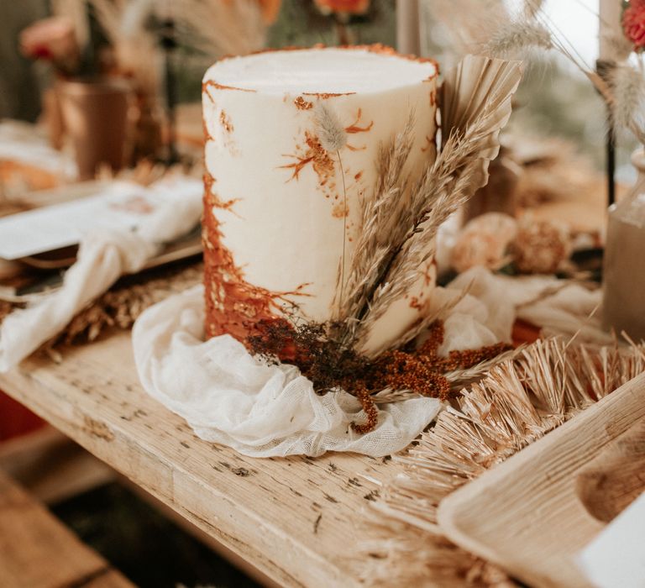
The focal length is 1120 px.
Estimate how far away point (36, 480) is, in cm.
139.2
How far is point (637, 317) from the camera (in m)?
0.864
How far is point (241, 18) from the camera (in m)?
1.310
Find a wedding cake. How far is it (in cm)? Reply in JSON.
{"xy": [303, 179], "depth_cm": 75.4}
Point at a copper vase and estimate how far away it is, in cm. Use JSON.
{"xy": [96, 122], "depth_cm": 139.8}
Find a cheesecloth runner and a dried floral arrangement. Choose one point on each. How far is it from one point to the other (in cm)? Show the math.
Cheesecloth runner: at (287, 396), depth: about 76.4 cm
Dried floral arrangement: at (401, 250), depth: about 77.3 cm
Offset in the image plane: about 12.7 cm
Depth offset = 77.3 - 76.4 = 0.9 cm
Total distance = sqrt(offset in the image plane^2 + depth offset^2) = sqrt(12.7^2 + 0.9^2) = 12.7 cm
